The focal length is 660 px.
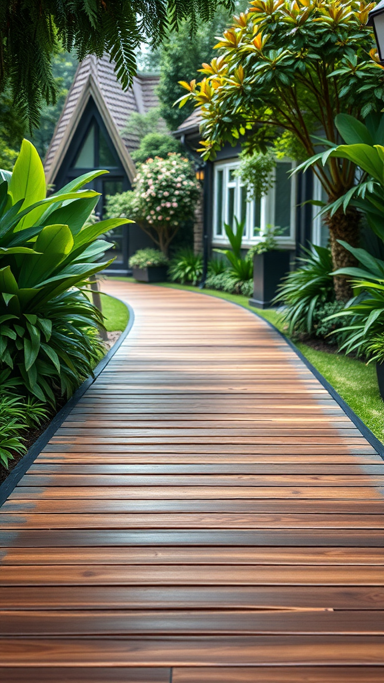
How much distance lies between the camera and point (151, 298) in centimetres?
1145

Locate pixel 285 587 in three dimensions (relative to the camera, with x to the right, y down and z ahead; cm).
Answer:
(31, 82, 221)

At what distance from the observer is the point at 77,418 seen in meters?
4.22

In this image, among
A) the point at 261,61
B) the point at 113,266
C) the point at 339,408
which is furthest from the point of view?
the point at 113,266

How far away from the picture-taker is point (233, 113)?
6258mm

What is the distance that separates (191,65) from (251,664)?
53.6 feet

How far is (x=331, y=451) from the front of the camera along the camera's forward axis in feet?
11.7

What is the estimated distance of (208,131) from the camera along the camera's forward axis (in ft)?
22.5

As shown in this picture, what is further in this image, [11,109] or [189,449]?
[11,109]

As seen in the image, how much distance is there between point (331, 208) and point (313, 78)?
185 cm

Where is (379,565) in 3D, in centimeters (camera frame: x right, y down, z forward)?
(66, 79, 235)

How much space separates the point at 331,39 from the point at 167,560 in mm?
5003

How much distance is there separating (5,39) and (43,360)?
191 centimetres

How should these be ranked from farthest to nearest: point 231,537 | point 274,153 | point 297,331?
point 274,153 → point 297,331 → point 231,537

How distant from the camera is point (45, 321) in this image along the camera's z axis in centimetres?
411

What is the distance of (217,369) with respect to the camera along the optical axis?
18.7 ft

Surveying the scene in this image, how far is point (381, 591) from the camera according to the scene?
2172 mm

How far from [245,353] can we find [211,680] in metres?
4.69

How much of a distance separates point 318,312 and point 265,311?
2.84 m

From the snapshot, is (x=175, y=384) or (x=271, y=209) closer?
(x=175, y=384)

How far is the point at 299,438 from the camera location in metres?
3.81

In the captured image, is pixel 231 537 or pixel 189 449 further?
pixel 189 449

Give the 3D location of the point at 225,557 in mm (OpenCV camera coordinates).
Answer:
(122, 784, 2408)
